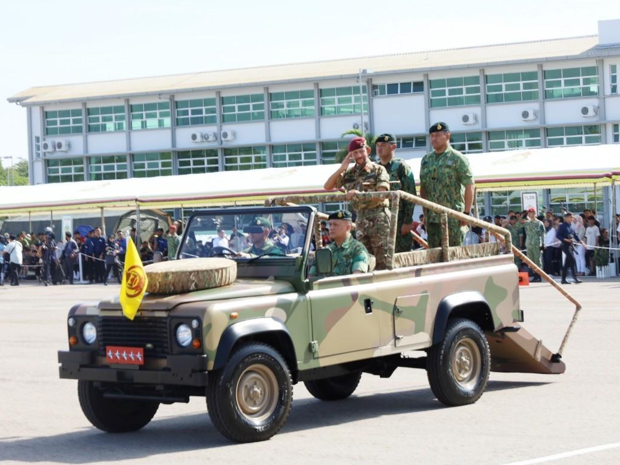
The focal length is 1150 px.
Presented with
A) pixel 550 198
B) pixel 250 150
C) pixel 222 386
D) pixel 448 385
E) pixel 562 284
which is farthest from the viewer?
pixel 250 150

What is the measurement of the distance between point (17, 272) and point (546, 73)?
34.7 meters

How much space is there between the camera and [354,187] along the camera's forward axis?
1092cm

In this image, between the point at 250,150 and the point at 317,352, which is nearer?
the point at 317,352

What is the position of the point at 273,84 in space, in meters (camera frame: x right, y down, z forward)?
(-2.28, -9.23, 71.91)

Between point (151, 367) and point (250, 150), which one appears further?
point (250, 150)

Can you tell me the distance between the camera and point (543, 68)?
63712 millimetres

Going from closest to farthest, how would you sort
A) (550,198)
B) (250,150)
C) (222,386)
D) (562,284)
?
(222,386) < (562,284) < (550,198) < (250,150)

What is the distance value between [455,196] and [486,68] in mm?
55184

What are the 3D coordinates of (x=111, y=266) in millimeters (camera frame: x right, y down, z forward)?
(-6660, 1133, 38484)

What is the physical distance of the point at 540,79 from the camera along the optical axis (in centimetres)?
6393

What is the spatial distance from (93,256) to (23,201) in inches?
242

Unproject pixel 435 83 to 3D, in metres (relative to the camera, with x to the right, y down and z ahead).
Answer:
(7.33, -8.68, 67.11)

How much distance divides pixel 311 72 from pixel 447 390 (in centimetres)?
6342

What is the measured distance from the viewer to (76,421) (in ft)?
34.2

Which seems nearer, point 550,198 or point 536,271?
point 536,271

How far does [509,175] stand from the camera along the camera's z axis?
32.7 meters

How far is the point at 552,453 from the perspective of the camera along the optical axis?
8.01 meters

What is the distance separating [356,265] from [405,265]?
80 cm

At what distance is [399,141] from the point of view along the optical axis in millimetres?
68348

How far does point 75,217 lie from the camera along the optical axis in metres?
51.0

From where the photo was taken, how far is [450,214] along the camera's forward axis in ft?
35.3

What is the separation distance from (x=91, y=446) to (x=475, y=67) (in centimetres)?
5819
